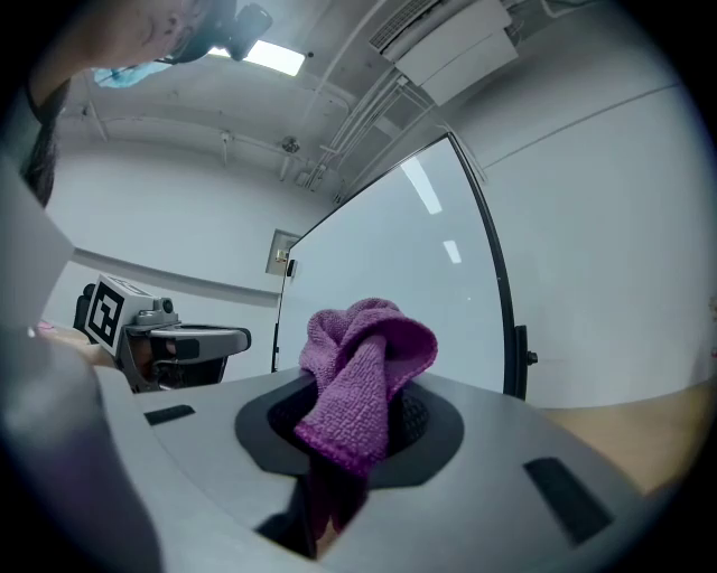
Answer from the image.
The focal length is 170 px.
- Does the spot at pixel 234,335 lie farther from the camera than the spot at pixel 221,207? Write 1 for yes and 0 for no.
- 0
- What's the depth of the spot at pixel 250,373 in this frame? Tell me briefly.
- Estimated at 5 feet.
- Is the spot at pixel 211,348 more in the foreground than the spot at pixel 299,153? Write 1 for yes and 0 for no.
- 1
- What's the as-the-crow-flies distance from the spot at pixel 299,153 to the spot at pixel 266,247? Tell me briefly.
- Close to 4 feet.
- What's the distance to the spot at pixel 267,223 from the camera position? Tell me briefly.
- Estimated at 6 feet.
